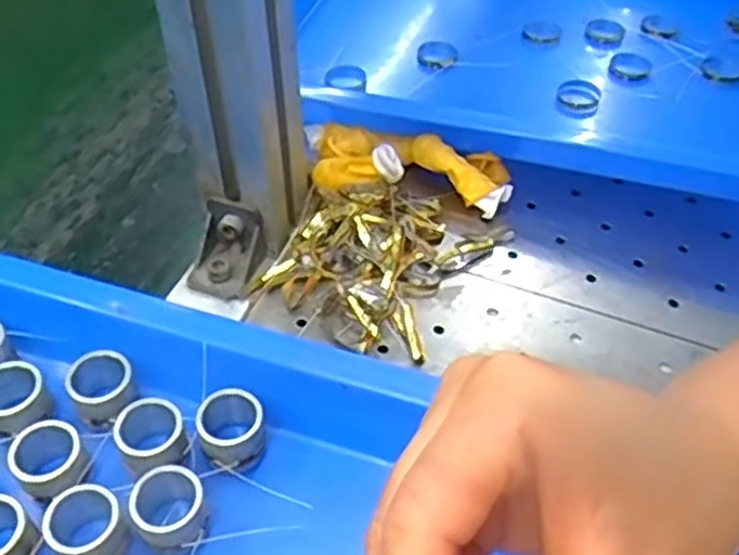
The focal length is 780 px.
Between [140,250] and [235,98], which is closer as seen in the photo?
[235,98]

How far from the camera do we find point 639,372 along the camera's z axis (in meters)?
0.346

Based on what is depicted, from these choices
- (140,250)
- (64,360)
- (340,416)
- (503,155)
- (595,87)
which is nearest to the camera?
(340,416)

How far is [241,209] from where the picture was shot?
364 mm

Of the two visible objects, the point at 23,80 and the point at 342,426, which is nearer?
the point at 342,426

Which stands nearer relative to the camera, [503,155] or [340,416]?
[340,416]

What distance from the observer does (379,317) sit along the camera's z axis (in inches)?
13.47

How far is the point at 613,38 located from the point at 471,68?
0.372 feet

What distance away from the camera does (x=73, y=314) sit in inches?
12.56

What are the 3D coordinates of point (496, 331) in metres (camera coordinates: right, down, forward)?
(0.058, 0.025, 0.356)

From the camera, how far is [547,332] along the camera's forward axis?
1.174 feet

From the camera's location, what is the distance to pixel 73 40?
53.3 cm

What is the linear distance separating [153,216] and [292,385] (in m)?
0.155

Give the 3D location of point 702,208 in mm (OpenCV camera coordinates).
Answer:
(180, -37, 418)

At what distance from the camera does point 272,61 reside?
1.053 feet

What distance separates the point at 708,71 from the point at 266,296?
0.321 m

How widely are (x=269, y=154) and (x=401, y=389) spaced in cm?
12.2

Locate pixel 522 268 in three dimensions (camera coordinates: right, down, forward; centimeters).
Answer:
(7.6, -0.5, 38.4)

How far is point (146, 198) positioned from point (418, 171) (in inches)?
5.83

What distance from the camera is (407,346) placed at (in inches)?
13.52

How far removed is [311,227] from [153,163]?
11.5cm

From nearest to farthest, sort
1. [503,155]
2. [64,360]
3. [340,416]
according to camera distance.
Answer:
[340,416] → [64,360] → [503,155]

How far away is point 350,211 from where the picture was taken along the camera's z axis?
390 millimetres
